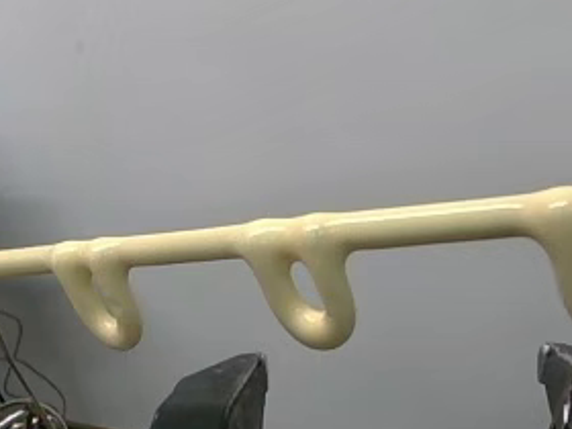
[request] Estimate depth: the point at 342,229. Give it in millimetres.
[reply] That's 92 mm.
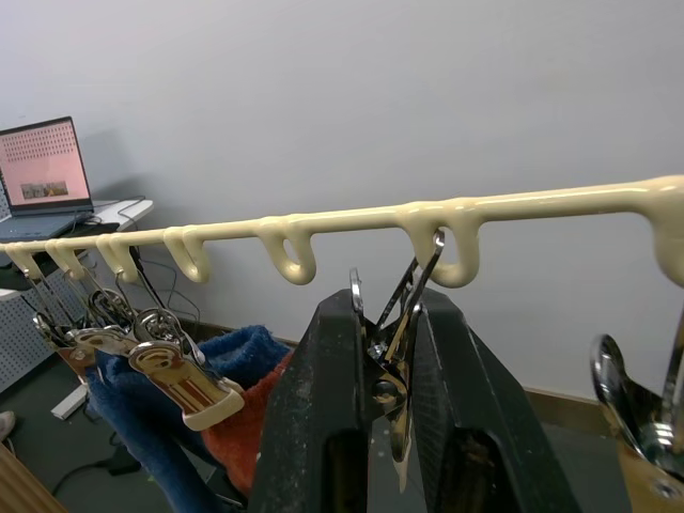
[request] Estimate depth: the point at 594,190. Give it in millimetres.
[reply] That's 64 mm.
